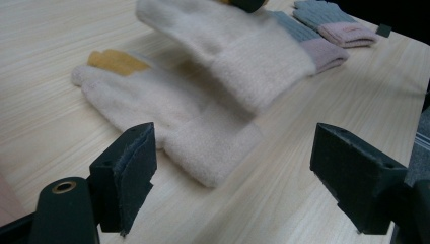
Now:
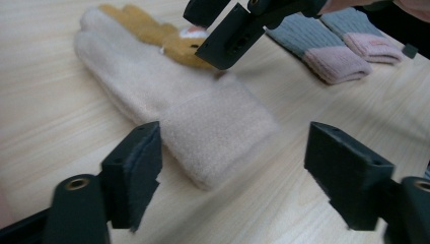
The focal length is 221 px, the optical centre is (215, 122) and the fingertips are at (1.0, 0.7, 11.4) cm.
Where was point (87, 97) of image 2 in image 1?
[92, 125]
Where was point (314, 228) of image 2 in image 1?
[317, 208]
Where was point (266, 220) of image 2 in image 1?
[270, 208]
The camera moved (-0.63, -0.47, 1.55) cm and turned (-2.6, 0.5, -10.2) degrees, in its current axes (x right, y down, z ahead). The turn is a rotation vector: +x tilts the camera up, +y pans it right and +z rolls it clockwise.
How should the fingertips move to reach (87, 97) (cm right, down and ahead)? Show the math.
In image 1: (92, 125)
Lens distortion: small
Corrected for the turn = (92, 125) rotated by (2.6, -0.5, 10.2) degrees = (91, 93)
Shift in x = 91 - 87 = 4 px, too small to triangulate
Depth by eye ≈ 17.5 cm
Right of the camera = (x - centre x) × depth / focal length = (87 - 215) × 17.5 / 221 = -10.1 cm
Down from the camera = (y - centre y) × depth / focal length = (97 - 122) × 17.5 / 221 = -2.0 cm
Offset = (right, down, depth) - fingertips = (-10.1, -2.0, 17.5) - (1.0, 0.7, 11.4) = (-11.1, -2.7, 6.1) cm
Between the fingers? no
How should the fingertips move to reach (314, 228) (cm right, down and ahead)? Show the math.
In image 1: (317, 208)
Lens distortion: small
Corrected for the turn = (317, 208) rotated by (2.6, -0.5, 10.2) degrees = (297, 212)
Shift in x = 297 - 314 = -17 px
Pixels from centre = 297 - 215 = 82 px
Depth = (focal length × move right - pixels from centre × move ahead) / shift = (221 × (-0.63) - 82 × 1.55) / (-17) = (-139.23 - 127.1) / (-17) = -266.33 / (-17) = 15.7 cm
Right of the camera ≈ 7.1 cm
Down from the camera ≈ 7.6 cm
Offset = (right, down, depth) - fingertips = (7.1, 7.6, 15.7) - (1.0, 0.7, 11.4) = (6.1, 6.9, 4.3) cm
Between the fingers? no
